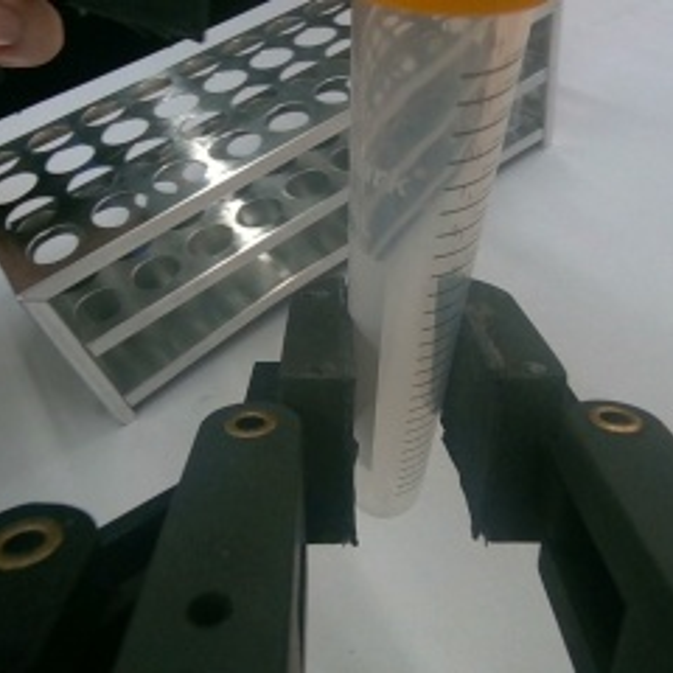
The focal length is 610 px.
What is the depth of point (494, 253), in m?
0.263
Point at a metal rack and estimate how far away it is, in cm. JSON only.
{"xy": [158, 208], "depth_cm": 19.8}
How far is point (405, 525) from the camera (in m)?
0.190
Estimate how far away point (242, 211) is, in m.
0.240
